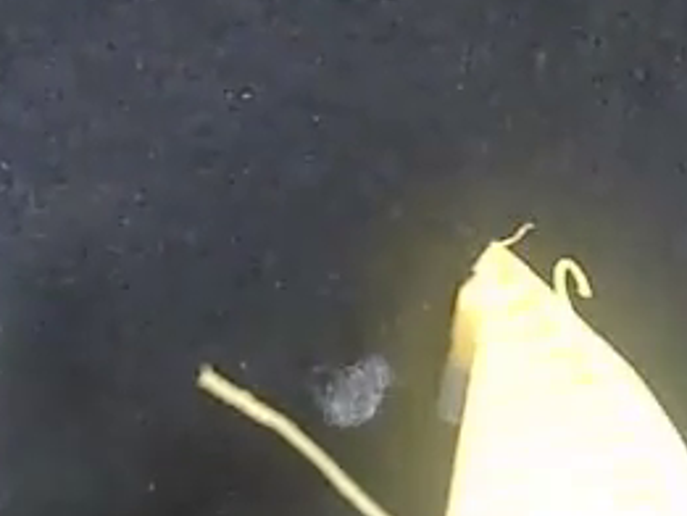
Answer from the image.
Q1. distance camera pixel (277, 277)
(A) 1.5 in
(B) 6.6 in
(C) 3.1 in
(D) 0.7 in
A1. B

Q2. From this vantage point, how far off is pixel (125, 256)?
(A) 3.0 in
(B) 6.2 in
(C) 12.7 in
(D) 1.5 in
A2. B

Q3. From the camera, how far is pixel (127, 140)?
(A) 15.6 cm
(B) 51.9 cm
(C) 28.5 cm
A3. A

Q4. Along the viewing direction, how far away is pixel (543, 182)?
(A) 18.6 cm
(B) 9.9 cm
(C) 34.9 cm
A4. A

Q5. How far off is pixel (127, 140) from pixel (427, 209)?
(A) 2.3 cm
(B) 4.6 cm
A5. B

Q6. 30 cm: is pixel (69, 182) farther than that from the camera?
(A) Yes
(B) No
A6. B

